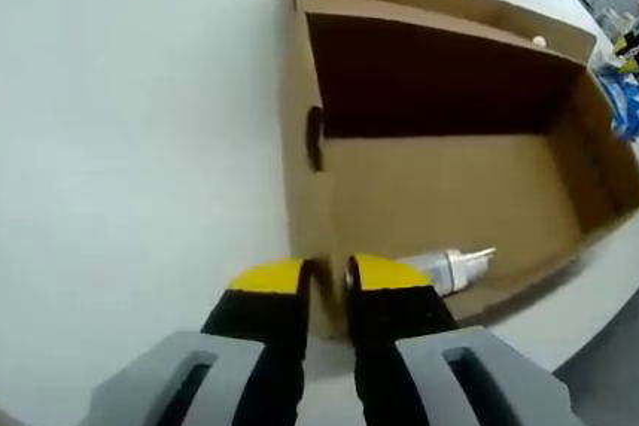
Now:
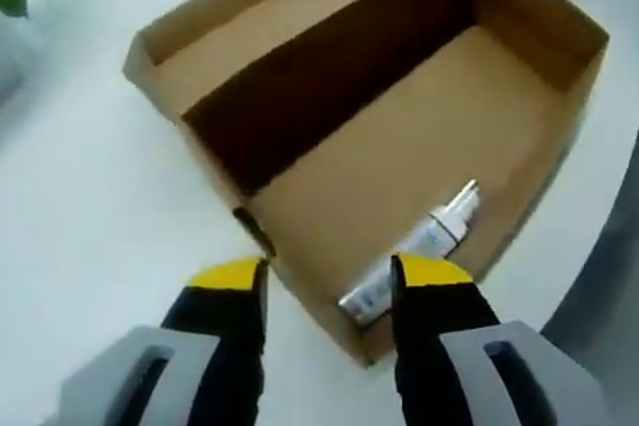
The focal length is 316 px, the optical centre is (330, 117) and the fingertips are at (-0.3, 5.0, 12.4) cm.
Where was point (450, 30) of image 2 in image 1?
[525, 126]
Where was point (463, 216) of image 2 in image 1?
[469, 273]
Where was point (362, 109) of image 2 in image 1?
[427, 137]
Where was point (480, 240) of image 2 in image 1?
[470, 299]
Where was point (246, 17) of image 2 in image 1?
[377, 2]
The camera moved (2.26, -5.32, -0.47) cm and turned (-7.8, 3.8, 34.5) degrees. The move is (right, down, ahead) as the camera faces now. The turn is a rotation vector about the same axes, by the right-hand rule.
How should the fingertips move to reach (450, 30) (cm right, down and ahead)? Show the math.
Match in image 1: (525, 126)
Lens distortion: too large to triangulate
Estimated depth ~ 29.7 cm
Right of the camera ~ 12.3 cm
Down from the camera ~ -8.9 cm
From the fingertips = (right, down, depth) - fingertips = (12.3, -8.9, 29.7) - (-0.3, 5.0, 12.4) = (12.6, -13.9, 17.3) cm
If I closed now, would that point be between the fingertips? no
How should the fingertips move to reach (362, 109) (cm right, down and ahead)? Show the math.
Match in image 1: (427, 137)
Lens distortion: small
With the camera's turn undone = (427, 137) rotated by (7.8, -3.8, -34.5) degrees = (388, 44)
Shift in y = 44 - 109 = -65 px
Pixels from centre = 44 - 117 = -73 px
Depth = (focal length * move down - pixels from centre * move ahead) / shift = (316 * (-5.32) - (-73) * (-0.47)) / (-65) = (-1681.12 - 34.31) / (-65) = -1715.43 / (-65) = 26.4 cm
Right of the camera = (x - centre x) * depth / focal length = (362 - 330) * 26.4 / 316 = 2.7 cm
Down from the camera = (y - centre y) * depth / focal length = (109 - 117) * 26.4 / 316 = -0.7 cm
From the fingertips = (right, down, depth) - fingertips = (2.7, -0.7, 26.4) - (-0.3, 5.0, 12.4) = (3.0, -5.7, 14.0) cm
If I closed now, would that point be between the fingertips? no
